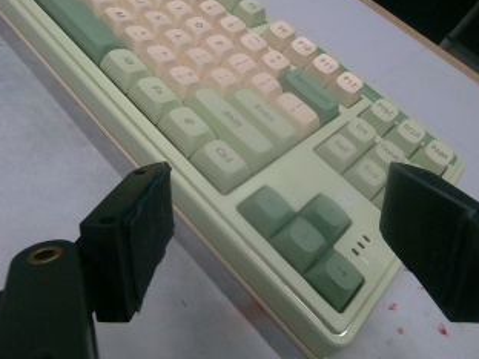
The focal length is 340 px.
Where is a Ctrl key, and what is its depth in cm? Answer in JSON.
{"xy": [217, 161], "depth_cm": 14.3}
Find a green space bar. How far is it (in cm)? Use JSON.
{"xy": [94, 39], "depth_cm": 16.6}
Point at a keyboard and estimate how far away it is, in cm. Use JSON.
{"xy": [221, 97], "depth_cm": 17.3}
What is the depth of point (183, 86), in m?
0.164
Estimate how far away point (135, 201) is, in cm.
7.5
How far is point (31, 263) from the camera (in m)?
0.064
